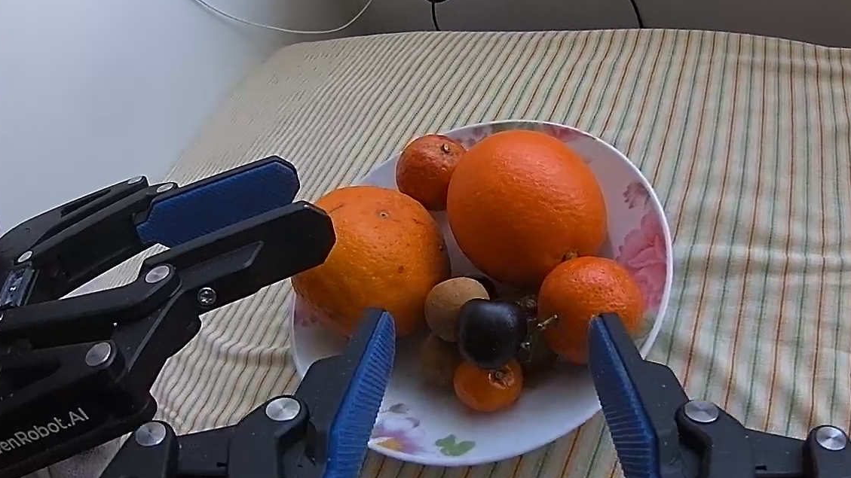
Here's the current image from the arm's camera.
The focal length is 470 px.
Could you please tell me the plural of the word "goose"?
Geese
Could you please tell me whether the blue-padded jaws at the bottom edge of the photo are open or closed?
The jaws are open.
I'm about to grab the dark round fruit at (491, 330). How wide is it?
2.4cm
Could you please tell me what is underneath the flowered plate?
The plate is on a striped cloth.
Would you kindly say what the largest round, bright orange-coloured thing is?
An orange citrus fruit
